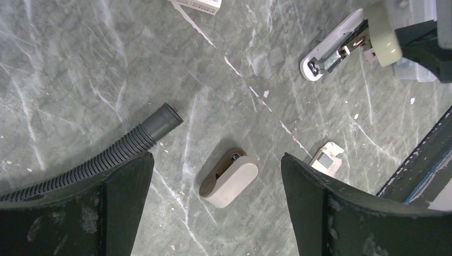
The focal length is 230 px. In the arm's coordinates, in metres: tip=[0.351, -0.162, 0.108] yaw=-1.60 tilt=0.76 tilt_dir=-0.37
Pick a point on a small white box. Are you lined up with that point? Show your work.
Small white box: at (326, 159)
Going straight down, the gripper lands at: (191, 129)
Error right in the picture ≈ 0.174 m
Error up in the picture ≈ -0.046 m
Picture right, in the arm's axes = (cos(yaw), sin(yaw)) = (cos(-1.60), sin(-1.60)) = (-0.029, -1.000)
Picture up, in the arm's axes = (-sin(yaw), cos(yaw)) = (1.000, -0.029)
Move = error right × picture right + error up × picture up = 0.174 × (-0.029, -1.000) + (-0.046) × (1.000, -0.029) = (-0.051, -0.173) m
Goal = tip + move = (0.351, -0.162) + (-0.051, -0.173) = (0.300, -0.335) m
Length of the move = √((-0.051)² + (-0.173)²) = 0.180 m
Lined up (within 0.02 m)? 0.180 ≥ 0.02, so no
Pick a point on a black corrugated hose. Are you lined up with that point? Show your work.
Black corrugated hose: at (106, 154)
Going straight down, the gripper lands at: (191, 129)
Error right in the picture ≈ -0.079 m
Error up in the picture ≈ -0.015 m
Picture right, in the arm's axes = (cos(yaw), sin(yaw)) = (cos(-1.60), sin(-1.60)) = (-0.029, -1.000)
Picture up, in the arm's axes = (-sin(yaw), cos(yaw)) = (1.000, -0.029)
Move = error right × picture right + error up × picture up = -0.079 × (-0.029, -1.000) + (-0.015) × (1.000, -0.029) = (-0.013, 0.079) m
Goal = tip + move = (0.351, -0.162) + (-0.013, 0.079) = (0.338, -0.083) m
Length of the move = √((-0.013)² + 0.079²) = 0.080 m
Lined up (within 0.02 m)? 0.080 ≥ 0.02, so no
